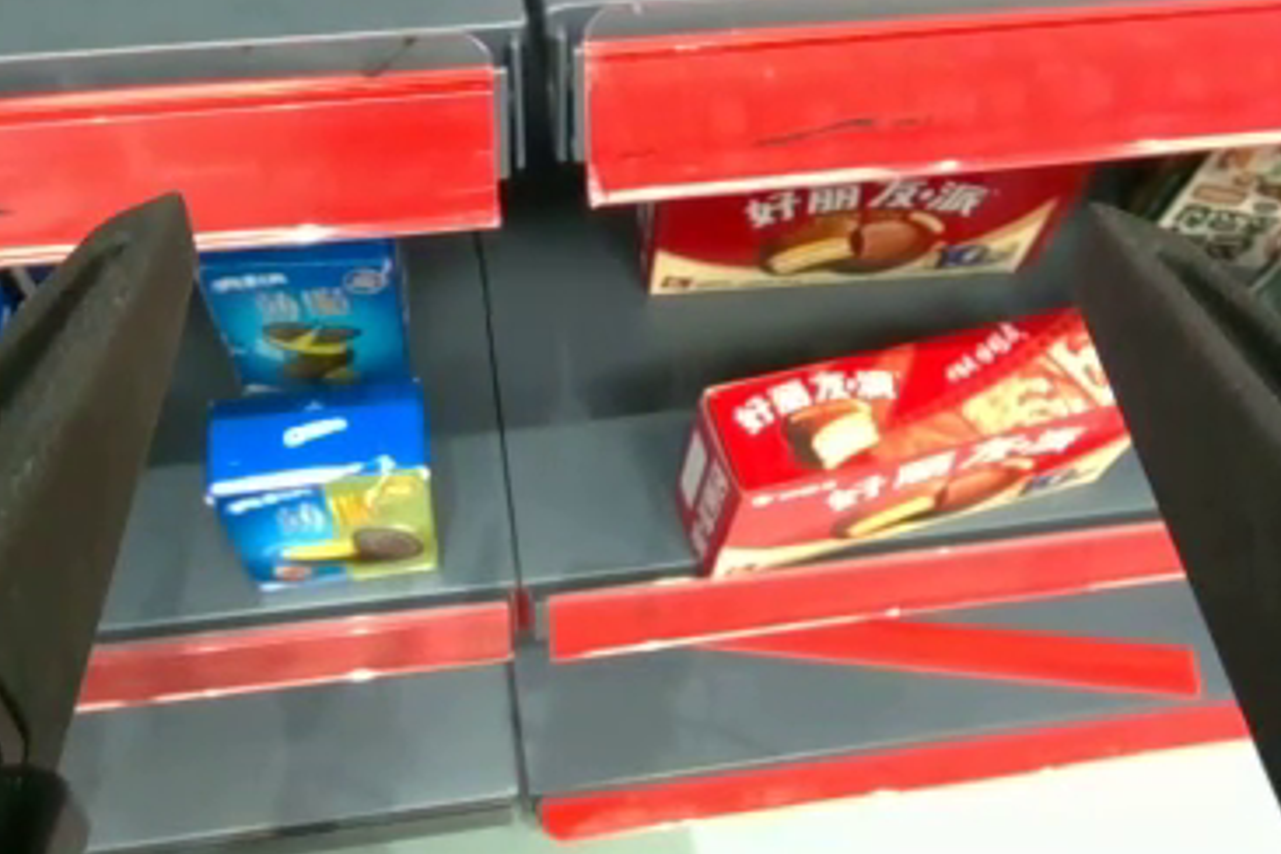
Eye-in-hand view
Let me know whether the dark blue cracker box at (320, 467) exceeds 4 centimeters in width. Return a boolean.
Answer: True
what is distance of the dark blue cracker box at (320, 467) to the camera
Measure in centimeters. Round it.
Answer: The depth is 53 centimeters.
